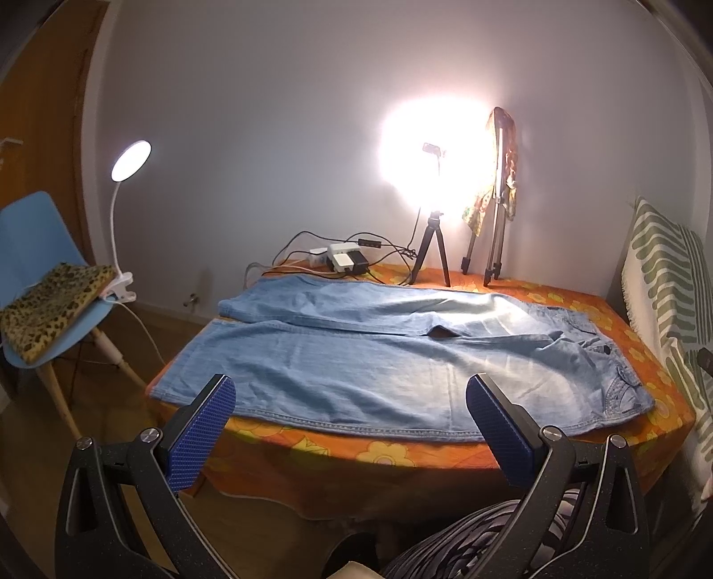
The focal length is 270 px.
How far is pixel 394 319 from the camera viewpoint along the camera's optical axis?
569 millimetres

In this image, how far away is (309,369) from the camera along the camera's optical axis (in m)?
0.432

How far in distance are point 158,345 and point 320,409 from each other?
3.263ft

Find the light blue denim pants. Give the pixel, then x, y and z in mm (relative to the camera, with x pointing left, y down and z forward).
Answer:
[379, 356], at (-46, 104, 470)

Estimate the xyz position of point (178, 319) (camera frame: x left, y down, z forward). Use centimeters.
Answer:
(84.3, 10.7, 113.8)

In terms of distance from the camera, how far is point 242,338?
488 millimetres

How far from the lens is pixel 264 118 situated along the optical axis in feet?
2.325

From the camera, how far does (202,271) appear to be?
101.7 centimetres

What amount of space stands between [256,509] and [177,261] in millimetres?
1011

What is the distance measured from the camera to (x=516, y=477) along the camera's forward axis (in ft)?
0.201

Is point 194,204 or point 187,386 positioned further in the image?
point 194,204

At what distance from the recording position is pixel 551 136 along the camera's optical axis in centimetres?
56.7

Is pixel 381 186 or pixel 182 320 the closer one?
pixel 381 186

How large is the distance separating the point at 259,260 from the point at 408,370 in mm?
713

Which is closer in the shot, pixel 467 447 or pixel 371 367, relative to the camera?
pixel 467 447

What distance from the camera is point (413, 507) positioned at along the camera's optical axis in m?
0.350

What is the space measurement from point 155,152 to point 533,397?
1431mm

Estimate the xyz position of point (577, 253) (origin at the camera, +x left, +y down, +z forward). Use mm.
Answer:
(-783, -151, 713)
